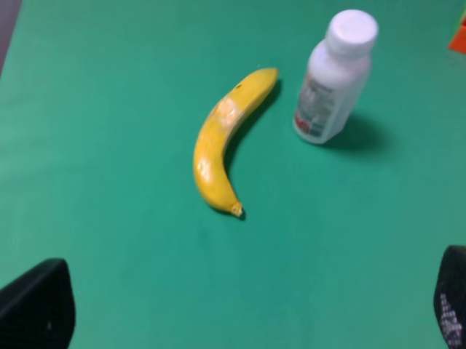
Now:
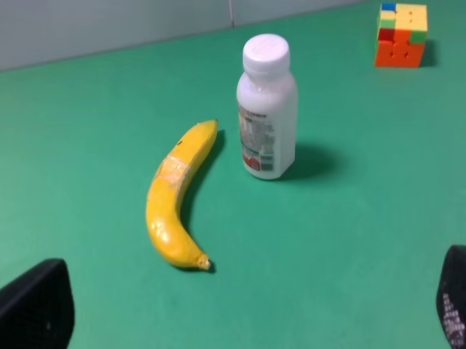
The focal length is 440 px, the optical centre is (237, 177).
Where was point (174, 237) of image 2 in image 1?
[216, 181]
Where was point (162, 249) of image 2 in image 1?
[202, 190]
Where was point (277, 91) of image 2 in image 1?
[350, 71]
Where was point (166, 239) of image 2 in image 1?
[208, 181]
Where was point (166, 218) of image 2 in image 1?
[212, 161]
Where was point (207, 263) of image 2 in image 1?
[240, 211]
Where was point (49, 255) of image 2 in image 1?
[99, 164]
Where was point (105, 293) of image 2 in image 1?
[145, 213]
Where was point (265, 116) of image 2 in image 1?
[330, 91]
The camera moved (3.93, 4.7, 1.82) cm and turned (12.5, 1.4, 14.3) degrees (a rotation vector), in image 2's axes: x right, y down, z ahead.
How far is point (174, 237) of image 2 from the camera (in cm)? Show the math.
Same point in image 1: (216, 181)
Lens distortion: small
With the camera's turn undone = (216, 181) rotated by (-12.5, -1.4, -14.3) degrees = (218, 284)
Disparity in y = 284 - 237 = 47 px
Pixels from centre = 284 - 177 = 107 px
Depth = (focal length * move down - pixels from centre * move ahead) / disparity = (440 * 4.7 - 107 * 1.82) / 47 = (2068 - 194.74) / 47 = 1873.26 / 47 = 39.9 cm
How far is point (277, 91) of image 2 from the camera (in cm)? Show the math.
Same point in image 1: (350, 71)
Lens distortion: small
With the camera's turn undone = (350, 71) rotated by (-12.5, -1.4, -14.3) degrees = (318, 146)
Disparity in y = 146 - 91 = 55 px
Pixels from centre = 146 - 177 = -31 px
Depth = (focal length * move down - pixels from centre * move ahead) / disparity = (440 * 4.7 - (-31) * 1.82) / 55 = (2068 - (-56.42)) / 55 = 2124.42 / 55 = 38.6 cm
